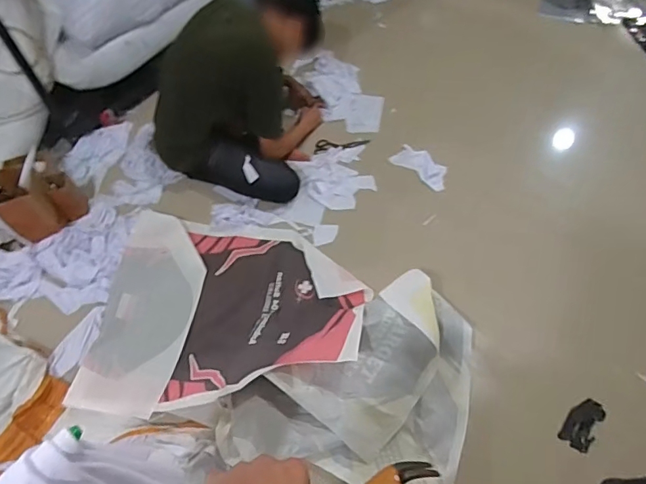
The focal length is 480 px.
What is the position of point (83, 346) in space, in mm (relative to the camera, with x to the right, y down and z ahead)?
(-736, 321, 1482)

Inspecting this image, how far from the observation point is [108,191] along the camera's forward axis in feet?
6.08

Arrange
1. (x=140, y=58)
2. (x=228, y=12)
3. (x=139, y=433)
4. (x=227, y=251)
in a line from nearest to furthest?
(x=139, y=433) → (x=228, y=12) → (x=227, y=251) → (x=140, y=58)

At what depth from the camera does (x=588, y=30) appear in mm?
2032

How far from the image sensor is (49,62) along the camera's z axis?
1.74 metres

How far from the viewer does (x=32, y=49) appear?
1690 millimetres

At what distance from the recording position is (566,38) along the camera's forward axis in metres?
2.07

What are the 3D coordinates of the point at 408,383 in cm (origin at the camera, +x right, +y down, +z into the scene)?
(23.1, 38.5, 131.5)

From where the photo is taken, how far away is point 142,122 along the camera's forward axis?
6.564ft

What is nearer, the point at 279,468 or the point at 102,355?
the point at 279,468

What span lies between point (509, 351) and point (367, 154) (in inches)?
34.37

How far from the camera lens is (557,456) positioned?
4.152ft

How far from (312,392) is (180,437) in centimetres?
38.3

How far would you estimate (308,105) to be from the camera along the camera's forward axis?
1933 millimetres

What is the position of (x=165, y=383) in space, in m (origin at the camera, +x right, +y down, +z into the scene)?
(-0.456, 0.411, 1.403)

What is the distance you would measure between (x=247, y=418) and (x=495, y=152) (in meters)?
1.23

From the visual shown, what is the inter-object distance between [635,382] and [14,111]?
7.197ft

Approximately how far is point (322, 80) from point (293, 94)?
20.9 cm

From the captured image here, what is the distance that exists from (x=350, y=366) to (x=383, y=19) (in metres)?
1.65

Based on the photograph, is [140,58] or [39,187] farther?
[140,58]

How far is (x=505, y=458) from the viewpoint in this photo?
4.358 feet

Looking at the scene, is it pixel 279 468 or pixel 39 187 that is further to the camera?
pixel 39 187

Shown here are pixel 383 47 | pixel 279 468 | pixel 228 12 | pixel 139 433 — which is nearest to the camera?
pixel 279 468
